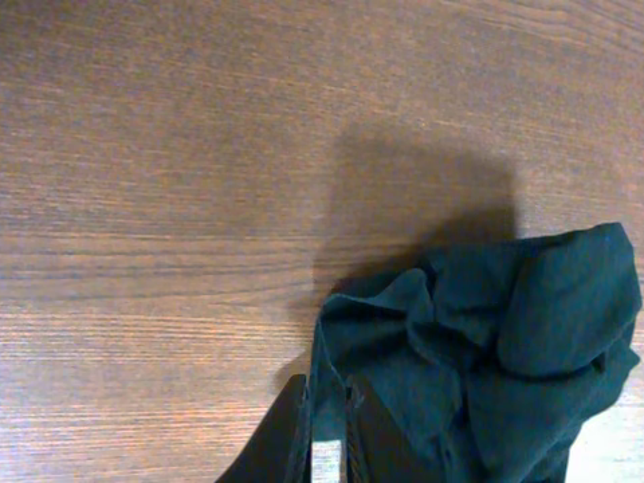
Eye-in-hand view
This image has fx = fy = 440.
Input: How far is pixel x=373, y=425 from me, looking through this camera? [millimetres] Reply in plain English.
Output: Pixel x=373, y=425 is at a depth of 69 millimetres.
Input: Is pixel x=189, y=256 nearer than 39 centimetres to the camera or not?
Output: Yes.
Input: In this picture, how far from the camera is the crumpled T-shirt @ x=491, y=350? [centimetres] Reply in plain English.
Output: From the viewpoint of this photo, the crumpled T-shirt @ x=491, y=350 is 23.5 centimetres away.
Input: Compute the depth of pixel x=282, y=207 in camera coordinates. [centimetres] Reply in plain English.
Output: From the viewpoint of this photo, pixel x=282, y=207 is 22.8 centimetres away.
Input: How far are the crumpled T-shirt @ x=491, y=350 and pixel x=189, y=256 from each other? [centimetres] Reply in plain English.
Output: The distance from the crumpled T-shirt @ x=491, y=350 to pixel x=189, y=256 is 16.7 centimetres.
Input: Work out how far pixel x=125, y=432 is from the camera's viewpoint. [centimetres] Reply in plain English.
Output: From the lens, pixel x=125, y=432 is about 21.7 centimetres away.
